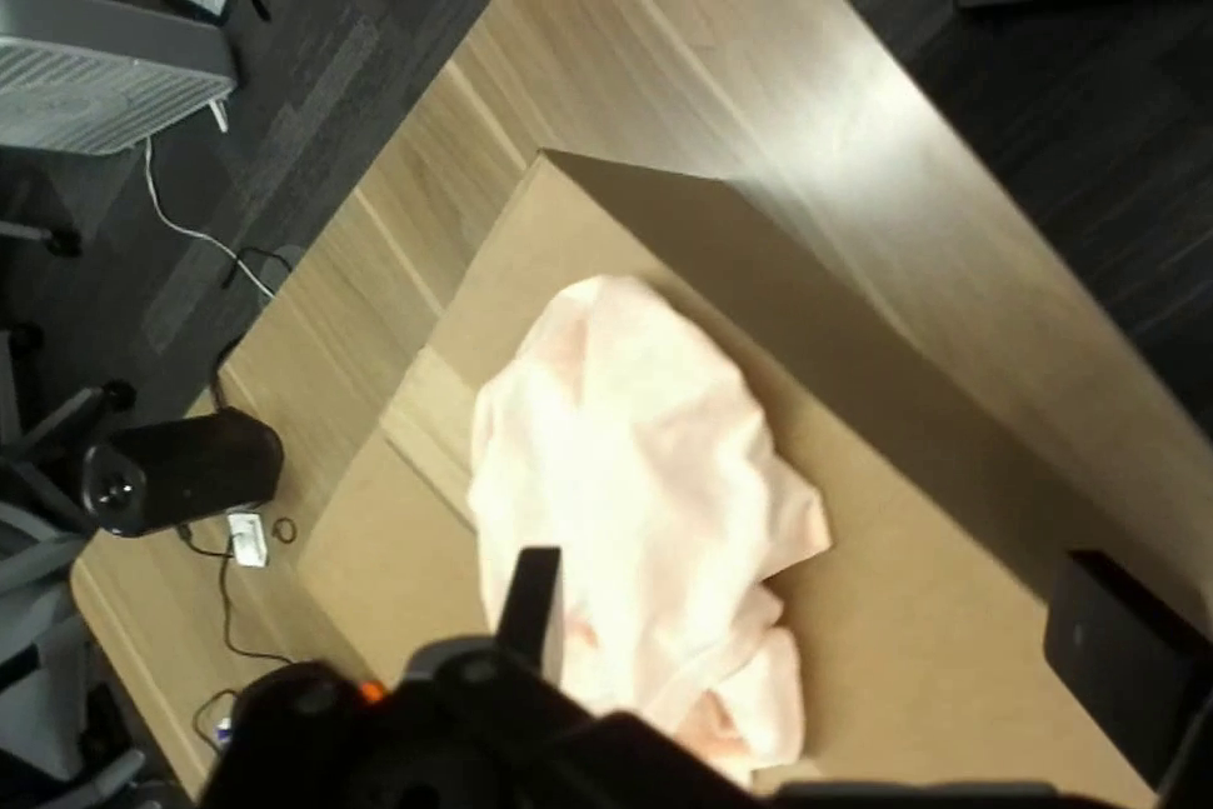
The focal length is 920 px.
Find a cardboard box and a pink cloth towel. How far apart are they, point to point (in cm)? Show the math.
Cardboard box: pixel (941, 704), depth ≈ 45.2 cm
Pink cloth towel: pixel (629, 473), depth ≈ 42.9 cm
Offset in the image plane ≈ 19.1 cm
Depth offset = 45.2 − 42.9 = 2.3 cm
Total distance = √(offset in the image plane² + depth offset²) = √(19.1² + 2.3²) = 19.2 cm
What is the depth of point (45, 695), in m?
1.743
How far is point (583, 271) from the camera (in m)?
0.500
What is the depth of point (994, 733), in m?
0.442
